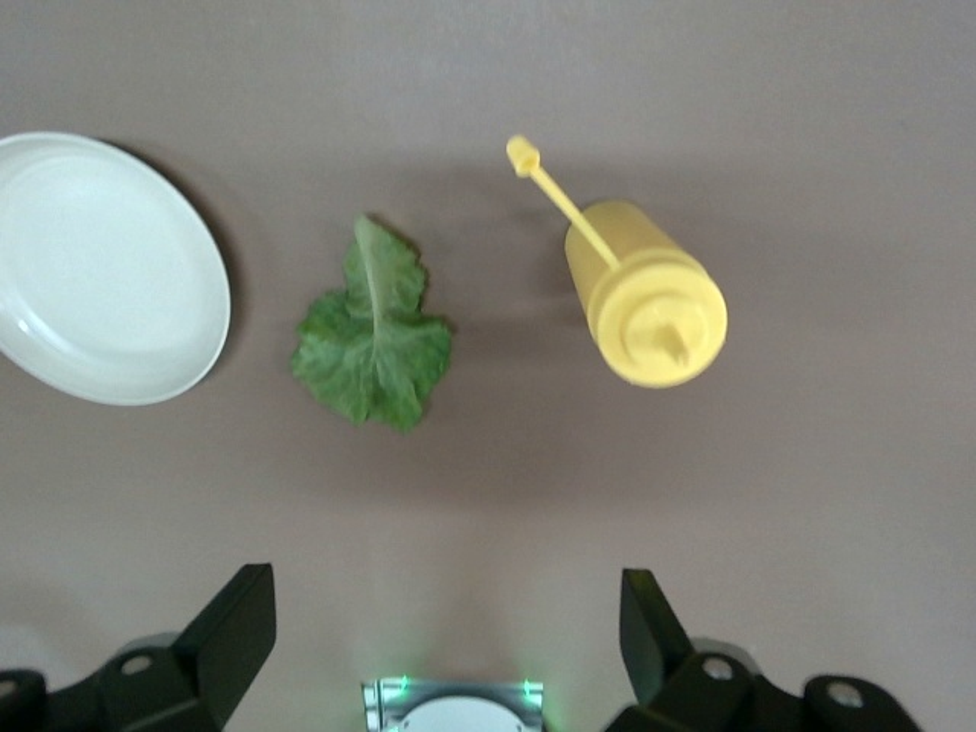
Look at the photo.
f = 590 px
Question: If the yellow squeeze bottle located at (651, 301) were pushed to the left in the image, would it end up nearer the photo's centre?
Answer: yes

Question: To line the leaf located at (371, 357) up horizontally with the yellow squeeze bottle located at (651, 301) in the image, which way should it not slide, right or left?
Answer: left

